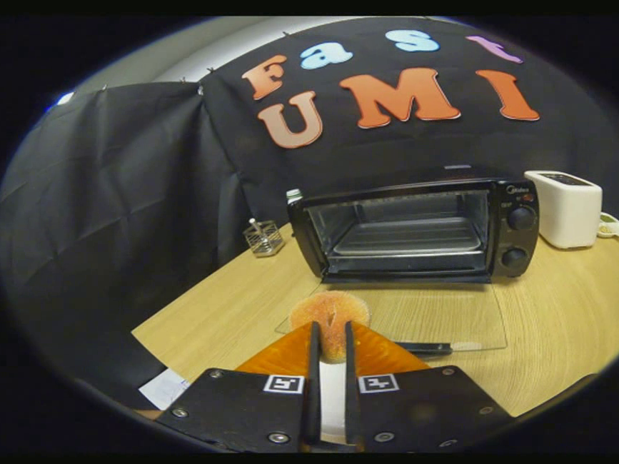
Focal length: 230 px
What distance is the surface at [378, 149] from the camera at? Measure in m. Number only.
0.749
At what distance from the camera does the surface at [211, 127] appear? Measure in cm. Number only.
104.9
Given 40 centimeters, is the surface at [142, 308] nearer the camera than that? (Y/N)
N
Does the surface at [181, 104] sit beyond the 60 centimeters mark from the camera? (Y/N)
Y
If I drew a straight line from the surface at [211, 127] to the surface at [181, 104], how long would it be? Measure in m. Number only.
0.245
